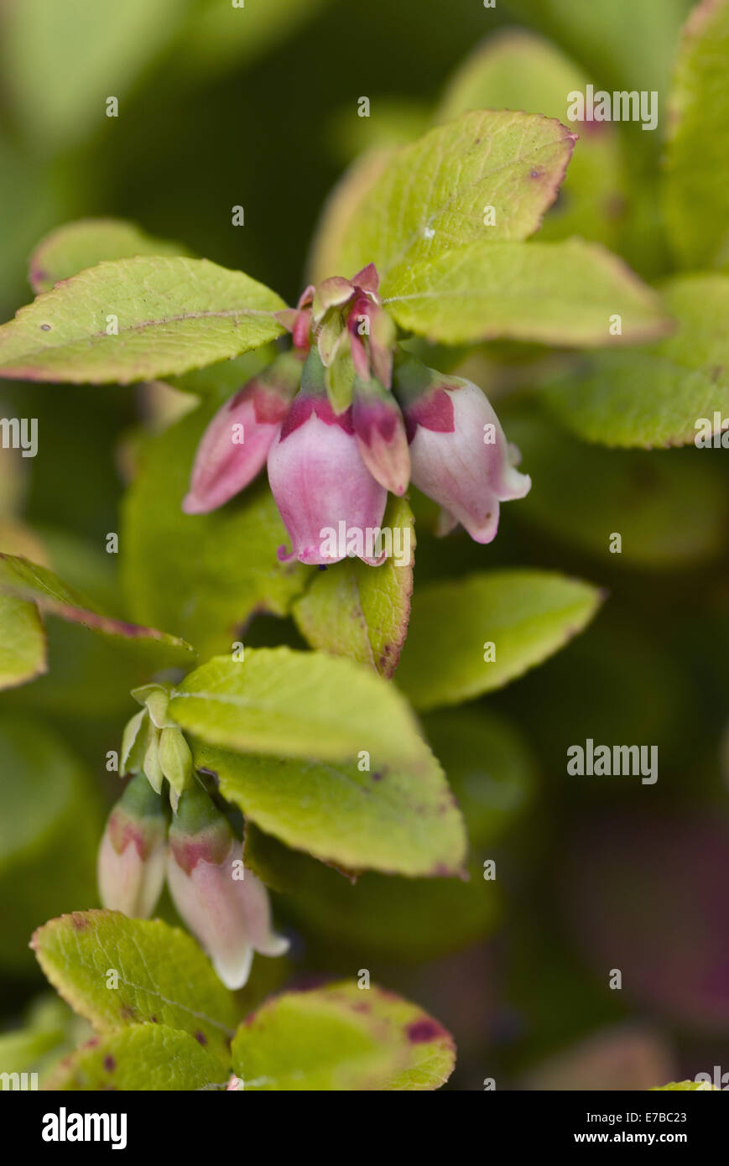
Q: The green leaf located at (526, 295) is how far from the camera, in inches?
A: 4.3 in
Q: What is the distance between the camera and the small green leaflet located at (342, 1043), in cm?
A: 10.9 cm
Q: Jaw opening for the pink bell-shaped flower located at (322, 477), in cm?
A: 0.7 cm
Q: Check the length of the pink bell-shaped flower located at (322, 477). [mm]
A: 14 mm
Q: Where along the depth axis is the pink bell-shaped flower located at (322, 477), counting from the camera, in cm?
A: 11.9 cm
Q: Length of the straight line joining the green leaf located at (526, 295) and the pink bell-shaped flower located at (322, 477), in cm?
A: 1.9 cm
